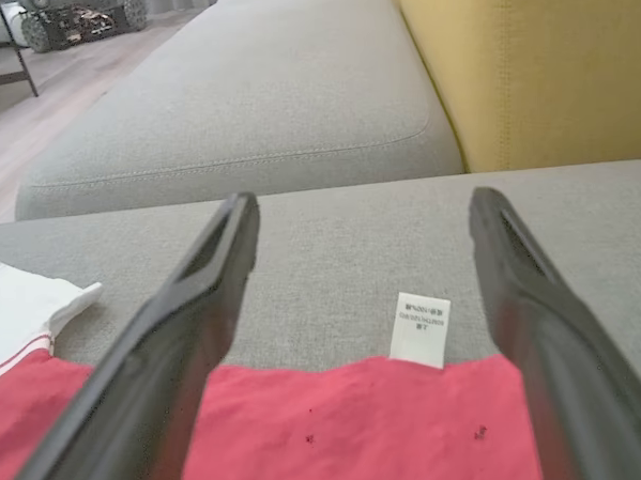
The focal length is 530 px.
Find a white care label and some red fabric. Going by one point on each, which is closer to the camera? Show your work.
White care label: pixel (421, 311), depth ≈ 25.5 cm
Red fabric: pixel (382, 431), depth ≈ 22.3 cm
Compare the depths: 22.3 < 25.5
Closer to the camera: red fabric
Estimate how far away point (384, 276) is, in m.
0.320
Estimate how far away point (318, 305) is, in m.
0.305
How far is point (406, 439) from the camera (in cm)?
21.8
